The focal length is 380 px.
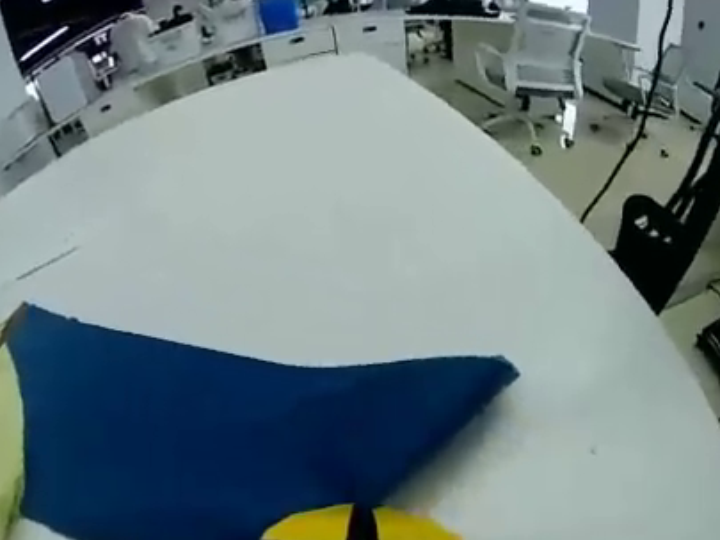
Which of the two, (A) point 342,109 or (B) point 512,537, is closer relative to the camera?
(B) point 512,537

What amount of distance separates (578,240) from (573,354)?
0.333 ft

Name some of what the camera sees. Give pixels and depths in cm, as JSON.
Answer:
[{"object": "blue sleeve", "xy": [228, 428], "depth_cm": 15.0}]

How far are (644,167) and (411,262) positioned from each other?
2490 millimetres

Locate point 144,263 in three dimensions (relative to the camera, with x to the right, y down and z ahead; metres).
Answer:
(-0.181, -0.012, 0.280)

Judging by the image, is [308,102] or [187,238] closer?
[187,238]

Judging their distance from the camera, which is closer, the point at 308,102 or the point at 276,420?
the point at 276,420

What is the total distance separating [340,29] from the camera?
71.11 inches

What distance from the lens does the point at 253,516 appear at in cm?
11.7

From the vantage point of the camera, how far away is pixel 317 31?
1785 mm

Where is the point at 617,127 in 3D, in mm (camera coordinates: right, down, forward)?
(2012, -1237, 2308)

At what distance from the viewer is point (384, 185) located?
0.307 m

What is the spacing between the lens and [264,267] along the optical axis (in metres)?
0.250

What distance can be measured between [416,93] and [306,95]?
0.179 m

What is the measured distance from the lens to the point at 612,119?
2.430 metres

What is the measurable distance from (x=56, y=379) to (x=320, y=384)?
0.652 feet

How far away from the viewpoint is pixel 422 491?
0.131 meters

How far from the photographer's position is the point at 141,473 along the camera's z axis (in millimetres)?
135
